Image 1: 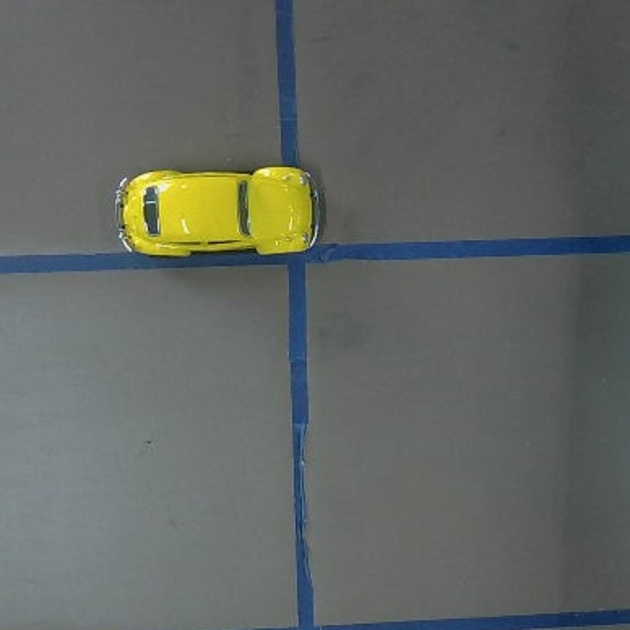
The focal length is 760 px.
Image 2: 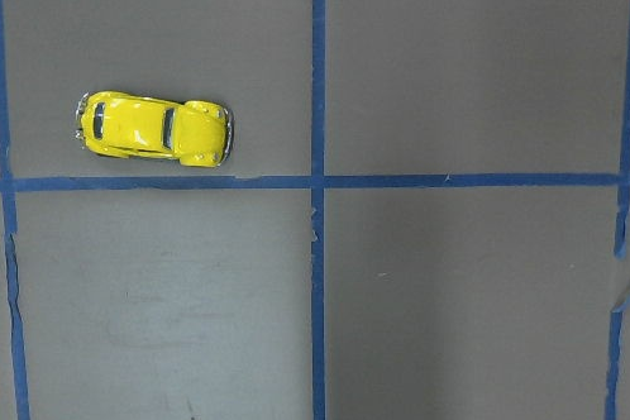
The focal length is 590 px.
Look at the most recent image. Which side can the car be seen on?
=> Left
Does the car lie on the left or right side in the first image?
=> Left
